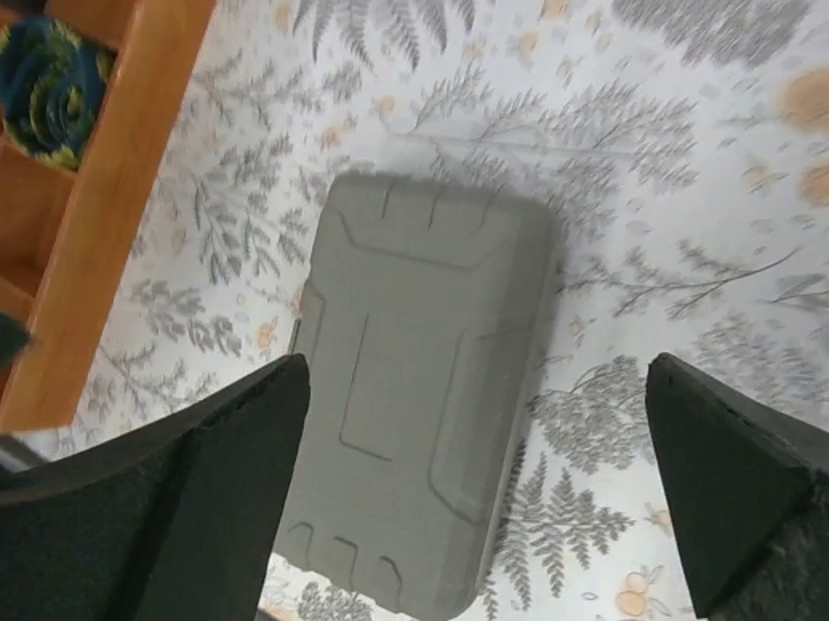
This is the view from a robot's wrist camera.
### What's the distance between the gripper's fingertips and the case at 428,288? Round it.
The case at 428,288 is 14 cm away.

